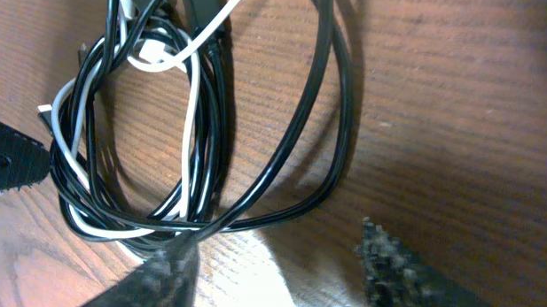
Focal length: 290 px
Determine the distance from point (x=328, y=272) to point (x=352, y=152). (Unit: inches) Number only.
1.7
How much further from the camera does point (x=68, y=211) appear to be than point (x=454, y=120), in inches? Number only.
2.4
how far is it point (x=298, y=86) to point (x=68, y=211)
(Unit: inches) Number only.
5.3
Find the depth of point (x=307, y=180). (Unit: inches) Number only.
4.3
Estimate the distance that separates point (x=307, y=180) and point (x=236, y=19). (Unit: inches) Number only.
3.1
